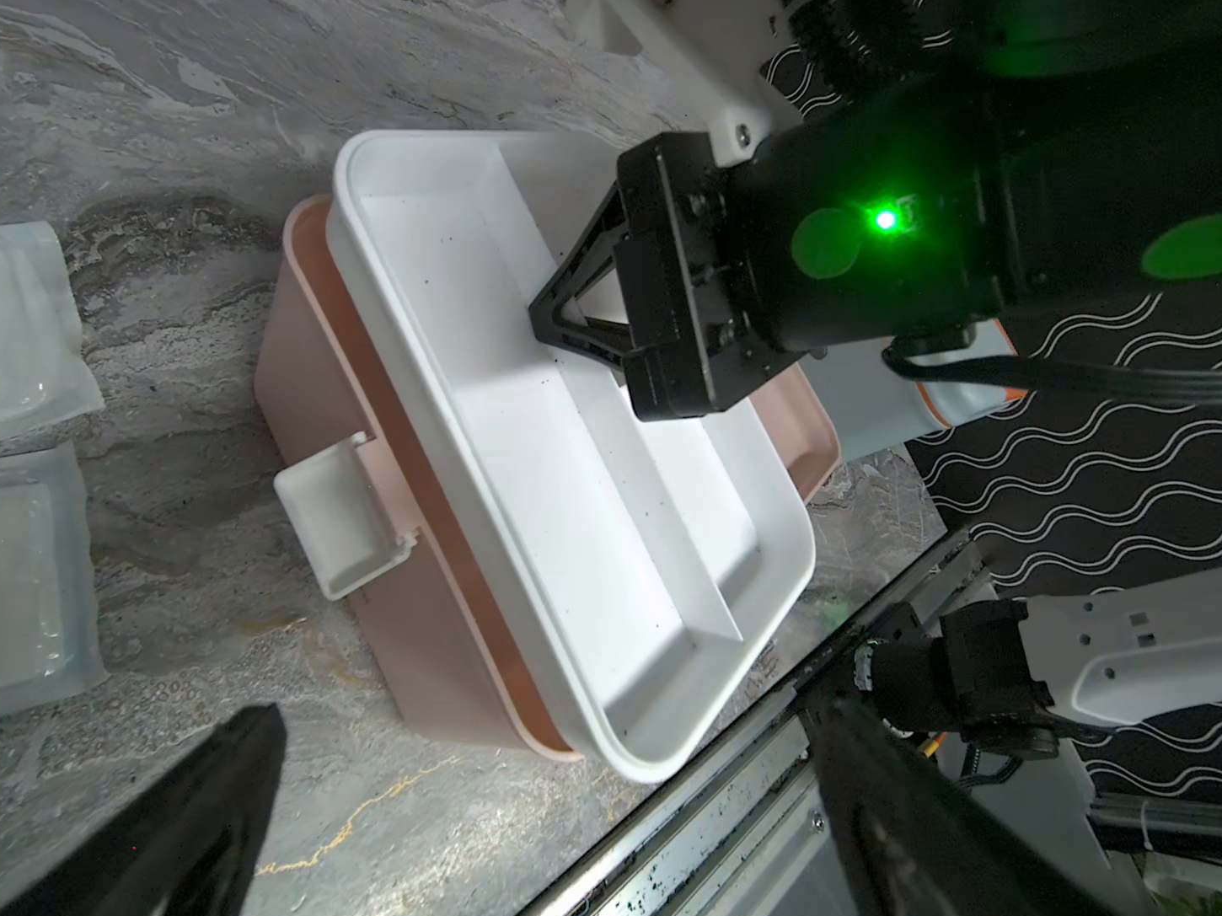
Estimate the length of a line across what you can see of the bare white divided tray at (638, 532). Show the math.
Real size ≈ 21.8 cm
Edges: (447, 131), (722, 705)
Size in the image = √((722 - 447)² + (705 - 131)²) = 636 px
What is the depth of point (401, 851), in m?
0.265
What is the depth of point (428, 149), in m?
0.204
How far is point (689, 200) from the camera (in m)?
0.146
